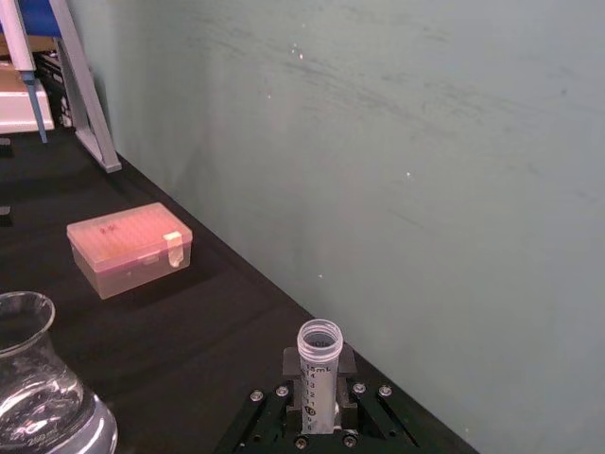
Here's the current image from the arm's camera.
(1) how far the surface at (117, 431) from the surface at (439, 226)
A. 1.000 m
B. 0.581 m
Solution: B
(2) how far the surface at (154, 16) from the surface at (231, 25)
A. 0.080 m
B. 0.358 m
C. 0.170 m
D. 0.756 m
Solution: B
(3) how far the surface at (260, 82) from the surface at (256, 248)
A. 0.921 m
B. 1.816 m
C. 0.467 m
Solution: C
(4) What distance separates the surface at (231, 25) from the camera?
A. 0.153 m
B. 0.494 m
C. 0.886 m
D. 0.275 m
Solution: C
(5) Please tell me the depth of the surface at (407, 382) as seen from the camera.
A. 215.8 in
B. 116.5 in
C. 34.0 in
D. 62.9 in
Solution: C
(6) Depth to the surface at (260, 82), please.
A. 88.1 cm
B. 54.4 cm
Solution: A
